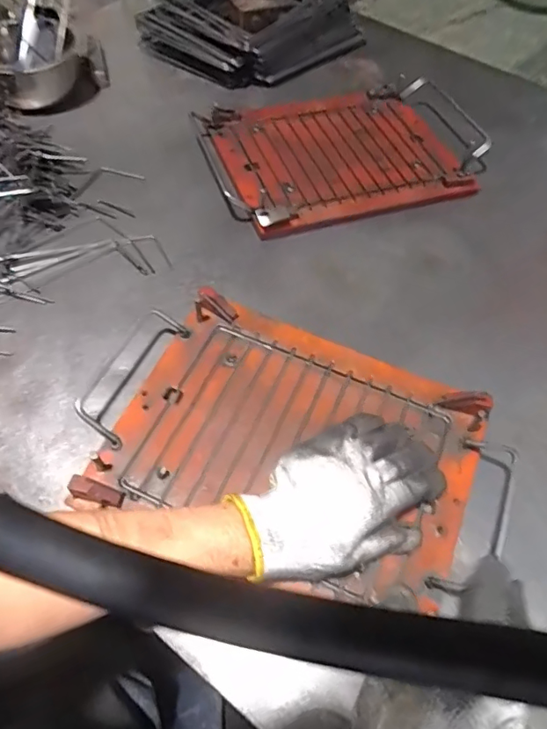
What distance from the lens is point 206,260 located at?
0.595 m

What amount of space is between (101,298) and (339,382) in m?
0.265

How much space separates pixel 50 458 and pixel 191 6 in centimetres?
72.3

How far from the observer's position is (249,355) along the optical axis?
0.504 metres

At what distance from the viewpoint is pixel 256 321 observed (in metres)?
0.526

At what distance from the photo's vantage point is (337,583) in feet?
1.328

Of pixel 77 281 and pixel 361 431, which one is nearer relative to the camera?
pixel 361 431

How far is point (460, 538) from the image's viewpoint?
432 millimetres

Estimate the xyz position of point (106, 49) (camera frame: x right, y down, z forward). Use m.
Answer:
(-0.264, -0.500, 0.822)

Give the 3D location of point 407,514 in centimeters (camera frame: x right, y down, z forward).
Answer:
(11.1, 12.5, 43.1)

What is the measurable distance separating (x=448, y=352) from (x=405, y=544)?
0.215 meters

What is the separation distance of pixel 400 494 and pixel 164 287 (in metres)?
0.325

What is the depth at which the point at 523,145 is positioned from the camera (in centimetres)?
71.9

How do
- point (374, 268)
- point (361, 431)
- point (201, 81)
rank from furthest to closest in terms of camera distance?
point (201, 81), point (374, 268), point (361, 431)

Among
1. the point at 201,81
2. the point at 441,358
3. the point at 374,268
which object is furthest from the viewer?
the point at 201,81

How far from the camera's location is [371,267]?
1.933ft

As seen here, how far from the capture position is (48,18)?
68.8 centimetres

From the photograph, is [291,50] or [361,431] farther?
[291,50]

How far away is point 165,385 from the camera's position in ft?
1.596

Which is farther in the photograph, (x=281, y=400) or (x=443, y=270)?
(x=443, y=270)

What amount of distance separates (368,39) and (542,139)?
1.040ft

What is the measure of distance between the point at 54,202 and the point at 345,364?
0.386m

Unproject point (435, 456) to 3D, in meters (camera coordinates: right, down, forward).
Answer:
(0.144, 0.081, 0.460)
